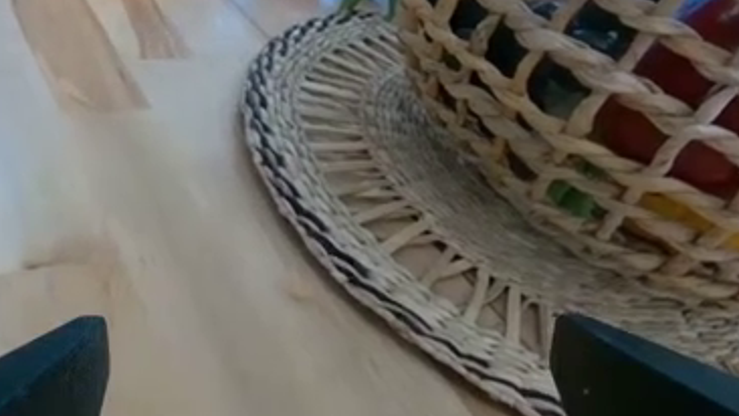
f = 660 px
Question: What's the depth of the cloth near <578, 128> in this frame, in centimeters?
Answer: not in view

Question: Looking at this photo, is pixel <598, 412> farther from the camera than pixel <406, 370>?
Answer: no

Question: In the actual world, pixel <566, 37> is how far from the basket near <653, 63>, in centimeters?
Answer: approximately 2.7 cm

